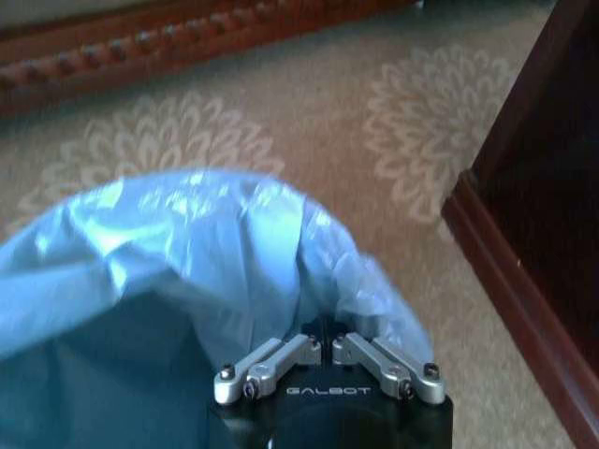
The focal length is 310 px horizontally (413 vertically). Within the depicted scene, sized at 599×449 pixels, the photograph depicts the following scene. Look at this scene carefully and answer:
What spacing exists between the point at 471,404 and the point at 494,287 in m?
0.13

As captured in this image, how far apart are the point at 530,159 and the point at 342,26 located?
47.9 centimetres

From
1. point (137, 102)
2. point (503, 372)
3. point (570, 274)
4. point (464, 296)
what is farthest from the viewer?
point (137, 102)

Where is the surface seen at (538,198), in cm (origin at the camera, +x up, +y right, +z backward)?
(3.3, 33.3, -42.5)

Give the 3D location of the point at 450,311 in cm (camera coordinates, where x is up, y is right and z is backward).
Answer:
(-8.5, 20.8, -42.5)

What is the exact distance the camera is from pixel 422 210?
50.0 cm

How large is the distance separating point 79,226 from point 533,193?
1.703 ft

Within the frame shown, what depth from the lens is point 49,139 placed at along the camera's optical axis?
0.56m

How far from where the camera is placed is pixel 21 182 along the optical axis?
0.52m

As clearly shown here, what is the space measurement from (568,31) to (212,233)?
36.8cm

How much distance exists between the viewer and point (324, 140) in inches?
22.36

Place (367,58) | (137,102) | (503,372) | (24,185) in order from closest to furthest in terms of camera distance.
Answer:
1. (503,372)
2. (24,185)
3. (137,102)
4. (367,58)

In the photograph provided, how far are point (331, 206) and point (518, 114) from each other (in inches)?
10.44

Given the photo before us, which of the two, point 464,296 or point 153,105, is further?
point 153,105

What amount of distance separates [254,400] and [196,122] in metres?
0.54

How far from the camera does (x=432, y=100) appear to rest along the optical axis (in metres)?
0.62

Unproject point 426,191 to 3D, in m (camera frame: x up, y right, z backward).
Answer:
(0.050, 0.211, -0.518)

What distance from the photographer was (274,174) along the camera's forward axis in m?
0.53

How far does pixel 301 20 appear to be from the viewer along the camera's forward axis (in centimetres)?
56.4

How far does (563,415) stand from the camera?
0.36m

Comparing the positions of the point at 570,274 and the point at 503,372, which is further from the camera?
the point at 503,372

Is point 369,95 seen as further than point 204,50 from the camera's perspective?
Yes

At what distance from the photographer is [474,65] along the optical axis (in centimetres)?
68.0
